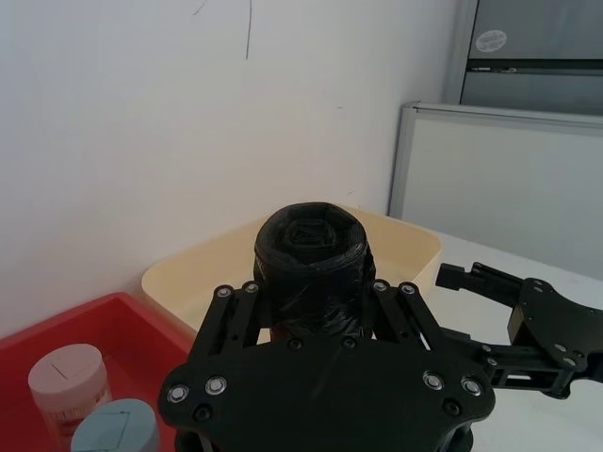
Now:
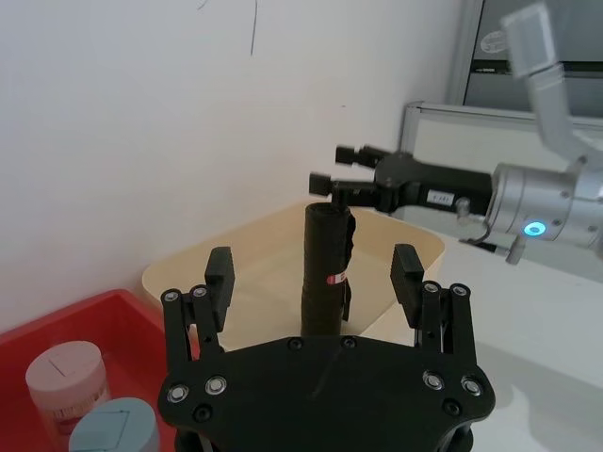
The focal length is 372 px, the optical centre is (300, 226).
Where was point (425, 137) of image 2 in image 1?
[422, 136]
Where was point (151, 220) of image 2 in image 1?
[150, 224]
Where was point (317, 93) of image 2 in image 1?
[314, 95]
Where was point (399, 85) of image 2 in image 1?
[396, 85]
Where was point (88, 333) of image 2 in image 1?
[88, 336]
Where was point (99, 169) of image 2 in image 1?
[98, 174]
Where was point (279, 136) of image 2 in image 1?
[276, 138]
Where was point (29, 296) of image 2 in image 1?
[30, 300]
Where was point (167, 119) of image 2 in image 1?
[164, 123]
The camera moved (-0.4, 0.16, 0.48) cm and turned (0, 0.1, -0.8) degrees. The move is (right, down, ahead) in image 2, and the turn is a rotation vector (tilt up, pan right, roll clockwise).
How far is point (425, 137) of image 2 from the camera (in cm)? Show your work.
In image 1: (422, 136)
Lens distortion: small
Without the rotation = (422, 136) rotated by (0, -0.1, 0.8) degrees = (423, 138)
Disparity in x = 423 − 425 = -2 px, too small to triangulate
Estimated depth ≈ 86.2 cm
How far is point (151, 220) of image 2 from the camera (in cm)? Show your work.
In image 1: (150, 224)
Lens distortion: small
Without the rotation = (150, 224) rotated by (0, -0.1, 0.8) degrees = (149, 222)
Disparity in x = 149 − 151 = -2 px, too small to triangulate
Estimated depth ≈ 42.9 cm
